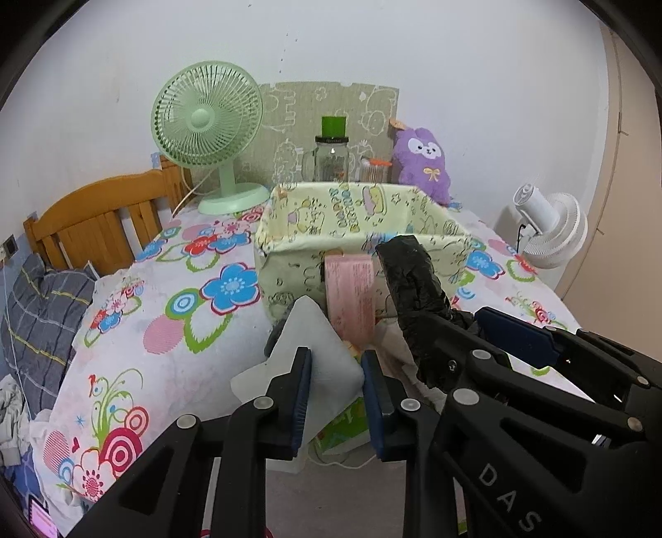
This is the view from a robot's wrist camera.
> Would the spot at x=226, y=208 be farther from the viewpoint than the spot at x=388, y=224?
Yes.
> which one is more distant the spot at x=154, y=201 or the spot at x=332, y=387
The spot at x=154, y=201.
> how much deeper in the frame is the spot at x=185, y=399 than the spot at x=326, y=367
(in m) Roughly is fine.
Approx. 0.07 m.
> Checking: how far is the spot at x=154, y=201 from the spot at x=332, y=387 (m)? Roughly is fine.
Approx. 0.78 m.
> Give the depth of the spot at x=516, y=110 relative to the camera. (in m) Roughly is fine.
Approx. 0.51 m.
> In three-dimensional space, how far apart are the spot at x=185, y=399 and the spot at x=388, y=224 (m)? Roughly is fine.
Approx. 0.33 m.
